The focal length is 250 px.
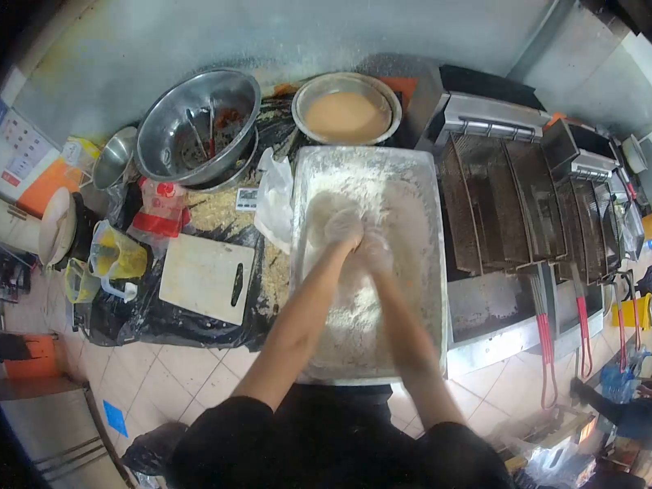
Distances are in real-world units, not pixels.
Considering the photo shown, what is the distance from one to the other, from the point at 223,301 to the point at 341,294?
32.4 cm

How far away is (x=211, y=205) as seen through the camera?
68.5 cm

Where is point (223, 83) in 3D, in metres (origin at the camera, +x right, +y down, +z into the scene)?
(-0.314, -0.469, 0.586)

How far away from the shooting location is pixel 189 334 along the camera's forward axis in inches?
24.38

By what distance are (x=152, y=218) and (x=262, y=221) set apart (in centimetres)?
39.0

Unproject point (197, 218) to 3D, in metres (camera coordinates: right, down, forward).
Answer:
(-0.391, -0.078, 0.687)

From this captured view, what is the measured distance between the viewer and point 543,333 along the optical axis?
12.18 inches

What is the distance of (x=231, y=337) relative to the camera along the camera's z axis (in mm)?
617

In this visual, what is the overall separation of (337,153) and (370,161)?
0.290 ft

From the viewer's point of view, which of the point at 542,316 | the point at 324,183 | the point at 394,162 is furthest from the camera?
the point at 324,183

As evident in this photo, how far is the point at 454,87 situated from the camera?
0.431m

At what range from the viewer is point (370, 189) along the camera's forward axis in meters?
0.649

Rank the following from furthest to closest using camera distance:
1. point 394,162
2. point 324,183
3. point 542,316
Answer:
point 324,183, point 394,162, point 542,316

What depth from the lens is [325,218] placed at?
0.667 meters

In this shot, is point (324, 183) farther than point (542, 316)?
Yes

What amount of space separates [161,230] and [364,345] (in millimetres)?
668

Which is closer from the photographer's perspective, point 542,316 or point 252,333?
point 542,316

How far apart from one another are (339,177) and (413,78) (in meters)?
0.487

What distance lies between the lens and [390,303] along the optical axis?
0.452 m

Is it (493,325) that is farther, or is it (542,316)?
(493,325)

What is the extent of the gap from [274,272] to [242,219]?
0.588 feet

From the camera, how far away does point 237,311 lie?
0.629 meters

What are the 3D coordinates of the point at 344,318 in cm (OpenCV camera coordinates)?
(4.2, 17.7, 58.2)
